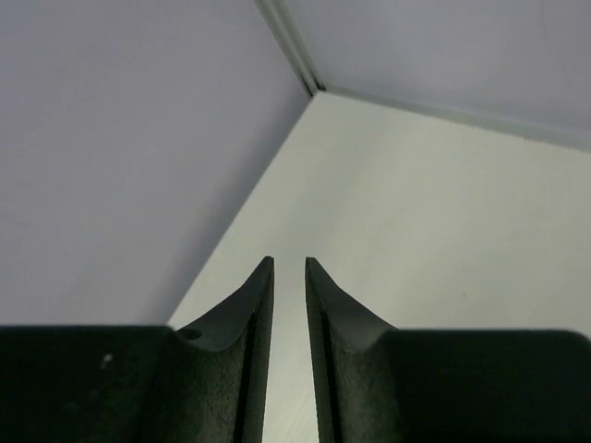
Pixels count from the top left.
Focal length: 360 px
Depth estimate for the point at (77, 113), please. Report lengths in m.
0.432 m
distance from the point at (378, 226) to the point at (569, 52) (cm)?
29.7 cm
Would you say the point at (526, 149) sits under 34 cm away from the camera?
no
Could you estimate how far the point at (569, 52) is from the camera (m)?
0.387 m
